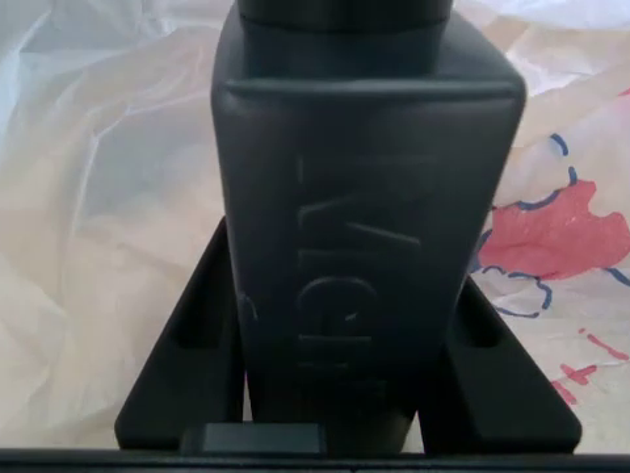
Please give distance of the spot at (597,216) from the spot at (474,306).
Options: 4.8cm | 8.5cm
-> 8.5cm
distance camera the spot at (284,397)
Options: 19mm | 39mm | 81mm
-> 81mm
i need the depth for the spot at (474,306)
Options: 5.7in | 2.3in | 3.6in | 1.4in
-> 3.6in
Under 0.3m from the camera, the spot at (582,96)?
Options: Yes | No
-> Yes
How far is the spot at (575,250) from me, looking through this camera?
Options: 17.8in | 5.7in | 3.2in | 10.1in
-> 5.7in
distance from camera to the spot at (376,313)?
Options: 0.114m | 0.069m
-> 0.069m
